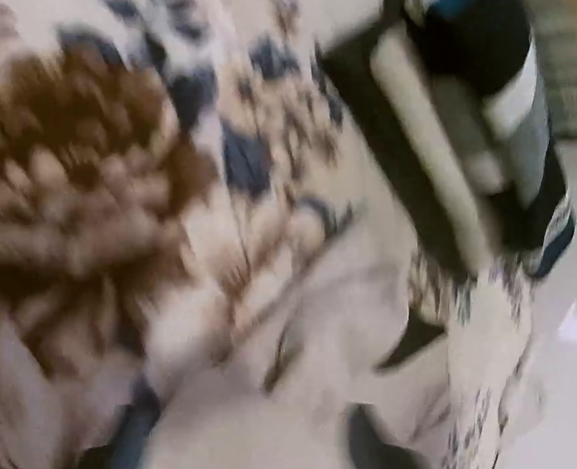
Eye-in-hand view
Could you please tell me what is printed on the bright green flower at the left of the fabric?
The large flower at the left is brown and pinkish, not bright green.

Does the gap between the lens and the floral bedspread located at (x=30, y=186) exceed 10 centimetres?
yes

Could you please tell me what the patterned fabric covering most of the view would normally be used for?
Covering a bed

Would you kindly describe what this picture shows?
A blurry close-up shows a floral fabric with a pale, crumpled cloth lying on it and a stack of folded dark, white and grey cloth at the upper right.

Guess how far point (x=308, y=293) is from the lens. Reply in plain English.
The camera is 26.2 centimetres from point (x=308, y=293).

